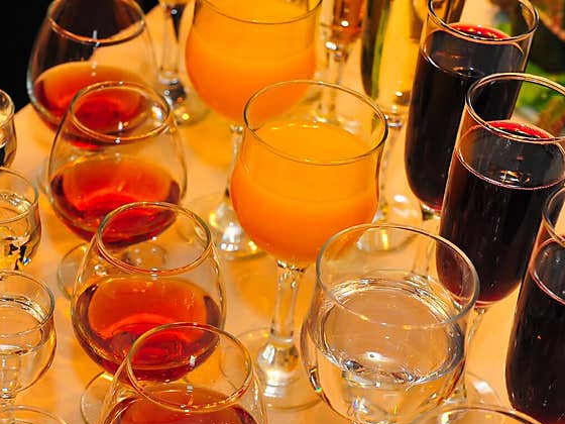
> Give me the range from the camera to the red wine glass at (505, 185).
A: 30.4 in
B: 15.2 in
A
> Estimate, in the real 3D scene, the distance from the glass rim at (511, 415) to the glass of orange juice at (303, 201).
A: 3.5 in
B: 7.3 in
B
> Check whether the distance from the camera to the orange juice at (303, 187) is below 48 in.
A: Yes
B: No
A
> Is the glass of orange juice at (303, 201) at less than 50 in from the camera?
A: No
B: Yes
B
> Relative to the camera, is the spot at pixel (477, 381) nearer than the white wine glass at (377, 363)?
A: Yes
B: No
B
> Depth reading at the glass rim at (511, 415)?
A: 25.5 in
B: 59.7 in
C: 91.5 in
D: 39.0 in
A
